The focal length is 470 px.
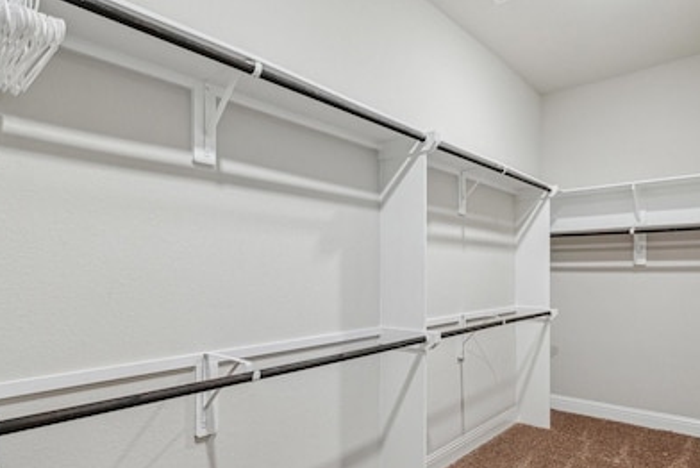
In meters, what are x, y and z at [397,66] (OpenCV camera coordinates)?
(0.23, -0.81, 2.36)

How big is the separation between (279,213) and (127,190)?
1.79 feet

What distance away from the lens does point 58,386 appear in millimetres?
1142

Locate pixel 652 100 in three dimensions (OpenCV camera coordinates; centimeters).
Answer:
(217, -94, 343)

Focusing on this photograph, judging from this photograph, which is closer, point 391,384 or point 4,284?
point 4,284

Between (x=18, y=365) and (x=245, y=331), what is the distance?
0.65 meters

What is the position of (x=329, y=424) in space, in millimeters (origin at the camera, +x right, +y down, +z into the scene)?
(-86, 786, 1863)

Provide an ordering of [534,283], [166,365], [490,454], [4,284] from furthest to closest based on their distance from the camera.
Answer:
1. [534,283]
2. [490,454]
3. [166,365]
4. [4,284]

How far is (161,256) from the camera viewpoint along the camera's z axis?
1.38 meters

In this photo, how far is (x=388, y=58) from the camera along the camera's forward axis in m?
2.30

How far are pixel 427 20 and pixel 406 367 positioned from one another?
184cm

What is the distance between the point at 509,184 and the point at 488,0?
3.62ft

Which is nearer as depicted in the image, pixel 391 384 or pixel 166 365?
pixel 166 365

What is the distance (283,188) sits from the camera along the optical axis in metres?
1.74

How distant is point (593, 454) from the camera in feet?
8.91

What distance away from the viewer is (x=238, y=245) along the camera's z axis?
1.58 m

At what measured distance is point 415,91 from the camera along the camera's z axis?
8.11 feet

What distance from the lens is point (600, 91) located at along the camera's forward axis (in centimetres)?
368

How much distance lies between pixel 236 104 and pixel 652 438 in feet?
10.7

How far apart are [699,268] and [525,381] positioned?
1375 millimetres

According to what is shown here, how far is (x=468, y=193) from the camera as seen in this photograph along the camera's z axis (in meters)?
2.81

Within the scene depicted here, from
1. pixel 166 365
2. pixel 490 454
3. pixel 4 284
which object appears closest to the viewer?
pixel 4 284

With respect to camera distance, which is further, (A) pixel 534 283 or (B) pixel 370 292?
(A) pixel 534 283
